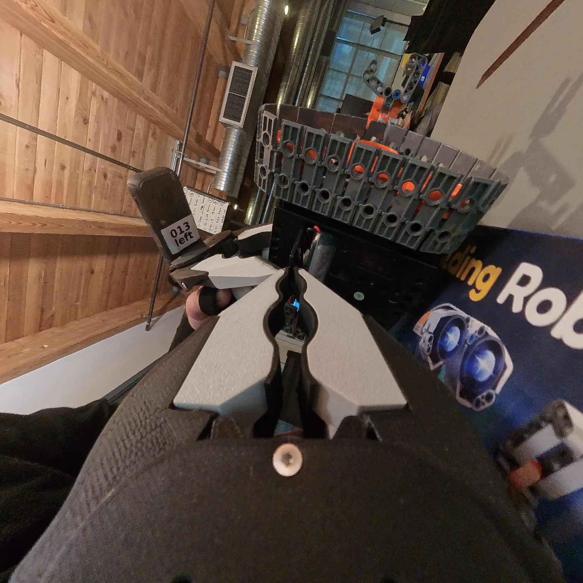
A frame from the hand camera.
The distance between the camera and the spot at column 526, row 57 comes out to 0.26 m.
The spot at column 213, row 158 lies at roughly 3.73 m from the camera.
With the spot at column 425, row 86 set to zero depth, the spot at column 247, row 128 sits at 0.80 m.
From the spot at column 425, row 86 to the spot at column 554, row 92 it is 3.26 m.
Measured in 3D, the distance from the spot at column 74, row 363 to the spot at column 88, row 70 is 2.46 m.
In camera coordinates, the spot at column 554, row 92 has a depth of 0.20 m.
